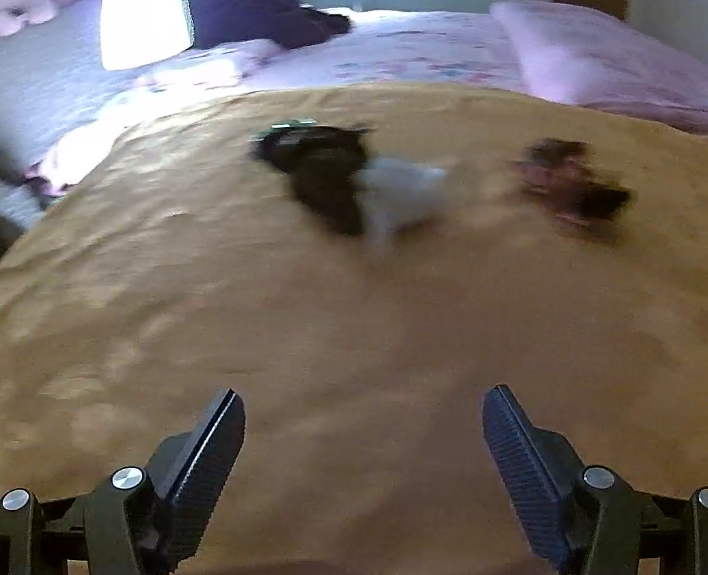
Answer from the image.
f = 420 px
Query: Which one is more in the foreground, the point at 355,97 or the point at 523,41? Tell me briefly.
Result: It looks like the point at 355,97 is nearer.
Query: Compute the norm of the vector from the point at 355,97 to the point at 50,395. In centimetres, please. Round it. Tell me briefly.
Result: I get 33 centimetres.
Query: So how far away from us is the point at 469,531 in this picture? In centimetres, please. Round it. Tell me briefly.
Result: I'd estimate 10 centimetres.
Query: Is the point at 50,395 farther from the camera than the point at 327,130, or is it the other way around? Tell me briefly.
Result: I'd go with the point at 327,130.
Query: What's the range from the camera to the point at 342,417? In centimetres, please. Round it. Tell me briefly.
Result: Roughly 14 centimetres from the viewpoint.
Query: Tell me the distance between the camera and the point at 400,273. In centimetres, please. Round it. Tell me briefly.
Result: Roughly 18 centimetres from the viewpoint.
